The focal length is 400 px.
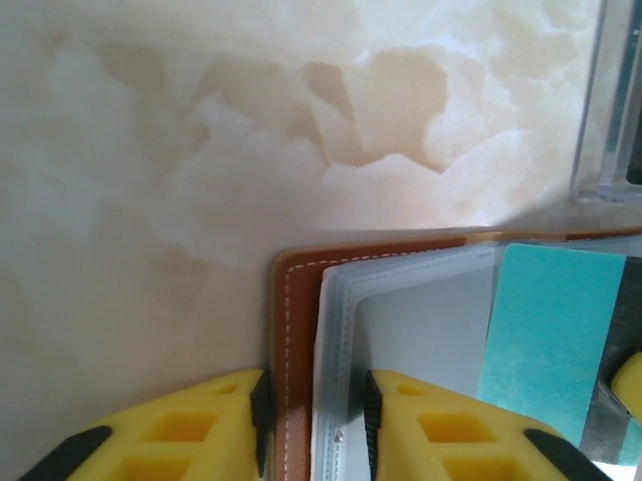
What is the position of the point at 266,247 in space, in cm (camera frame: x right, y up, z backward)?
(-1.0, -0.1, -8.4)

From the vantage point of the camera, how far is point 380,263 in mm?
96

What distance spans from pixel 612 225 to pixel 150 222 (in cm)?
17.0

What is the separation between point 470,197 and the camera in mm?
111

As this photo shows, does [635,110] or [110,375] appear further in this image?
[635,110]

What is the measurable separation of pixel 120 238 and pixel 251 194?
0.03m

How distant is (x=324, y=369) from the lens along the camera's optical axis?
9.1 cm

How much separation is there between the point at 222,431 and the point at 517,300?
92mm

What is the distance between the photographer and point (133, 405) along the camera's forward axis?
79mm

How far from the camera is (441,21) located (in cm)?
9.1

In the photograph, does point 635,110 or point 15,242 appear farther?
point 635,110

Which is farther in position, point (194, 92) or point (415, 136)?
point (415, 136)

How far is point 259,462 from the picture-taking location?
8.1 centimetres

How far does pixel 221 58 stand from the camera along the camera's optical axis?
70mm

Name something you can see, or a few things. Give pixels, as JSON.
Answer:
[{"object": "clear sleeves", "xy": [422, 331]}]

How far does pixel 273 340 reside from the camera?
0.09 meters

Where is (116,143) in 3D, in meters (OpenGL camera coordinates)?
(-0.033, 0.017, -0.066)

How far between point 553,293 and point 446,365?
0.122ft
